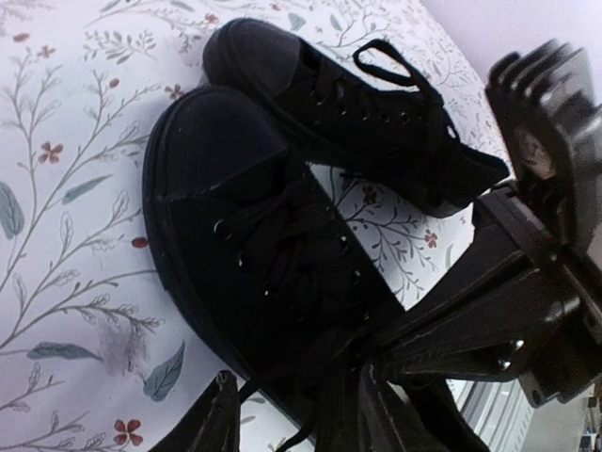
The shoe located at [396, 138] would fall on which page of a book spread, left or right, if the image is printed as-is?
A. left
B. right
B.
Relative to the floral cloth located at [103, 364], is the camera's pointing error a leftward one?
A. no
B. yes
A.
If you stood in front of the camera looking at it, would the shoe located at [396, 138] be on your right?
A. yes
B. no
B.
